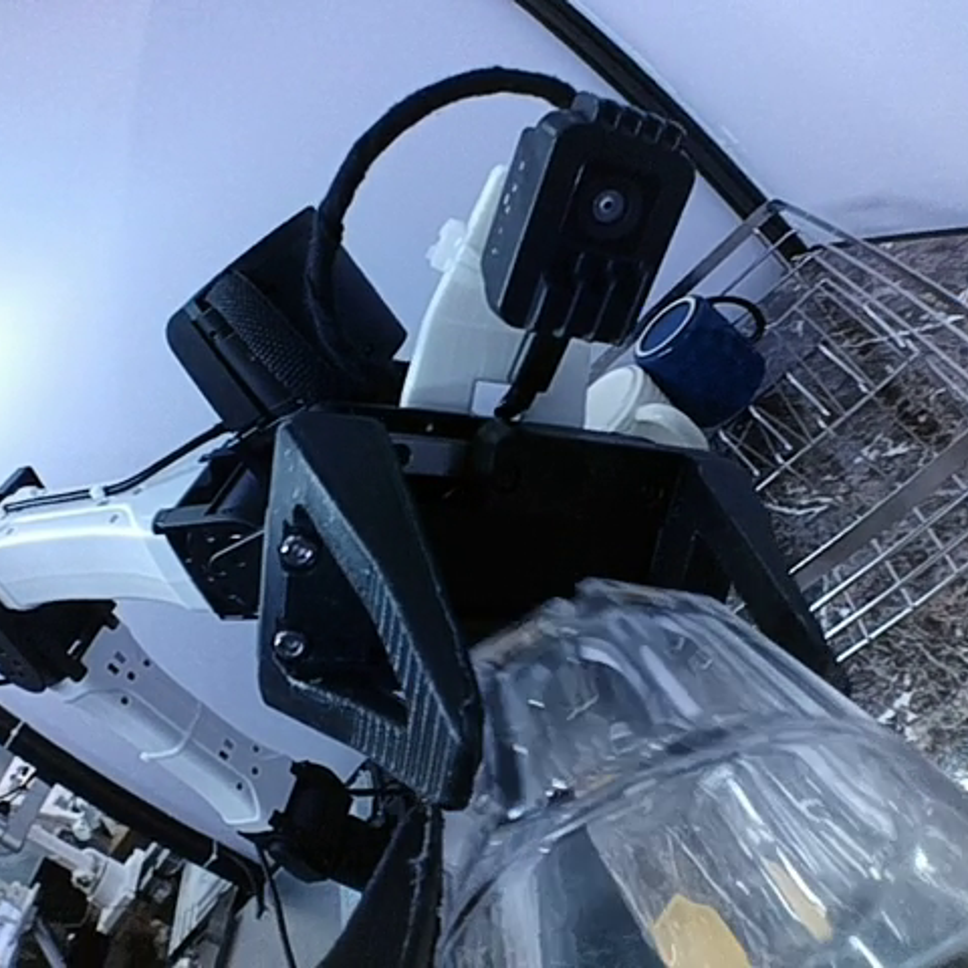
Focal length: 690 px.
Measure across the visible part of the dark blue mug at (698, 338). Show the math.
Actual size ≈ 10.7 cm
Endpoints: (667, 307), (754, 394)
Size in the image = √((754 − 667)² + (394 − 307)²) = 123 px
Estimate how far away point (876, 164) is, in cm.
52.2
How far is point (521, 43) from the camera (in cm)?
64.1
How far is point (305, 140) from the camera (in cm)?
61.5
